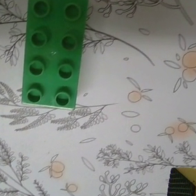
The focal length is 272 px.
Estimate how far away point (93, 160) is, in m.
0.19
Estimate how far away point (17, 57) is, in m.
0.17
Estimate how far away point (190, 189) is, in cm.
7.8
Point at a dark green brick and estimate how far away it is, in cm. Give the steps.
Location: (51, 50)
Edge pixels: (25, 47), (82, 52)
Apparent size = √((82 − 25)² + (52 − 47)²) = 57 px
Real size ≈ 3.1 cm
Depth = focal length × real size ÷ apparent size = 272 × 3.1 ÷ 57 = 14.8 cm
